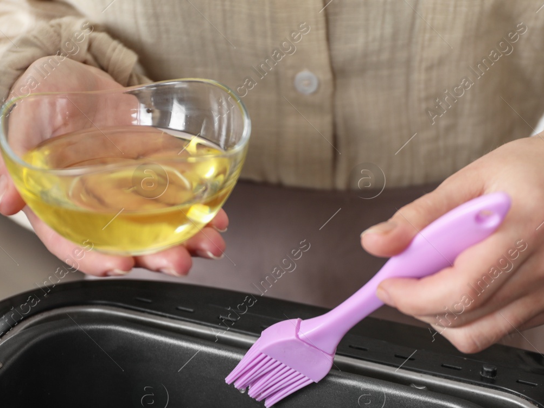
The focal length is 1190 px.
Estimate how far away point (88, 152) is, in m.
0.537
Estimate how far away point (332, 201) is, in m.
0.721
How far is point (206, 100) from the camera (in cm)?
54.3
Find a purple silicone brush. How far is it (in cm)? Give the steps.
Pixel: (322, 333)
Edge pixels: (239, 388), (507, 195)
Size in pixels = sqrt((507 - 239)^2 + (388 - 195)^2) = 330 px
Real size ≈ 14.0 cm
Depth = focal length * real size / size in pixels = 1190 * 14.0 / 330 = 50.5 cm
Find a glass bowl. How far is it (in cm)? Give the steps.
Pixel: (126, 160)
Edge pixels: (6, 165), (245, 153)
Size in pixels = sqrt((245 - 6)^2 + (165 - 153)^2) = 239 px
Real size ≈ 10.3 cm
Depth = focal length * real size / size in pixels = 1190 * 10.3 / 239 = 51.3 cm
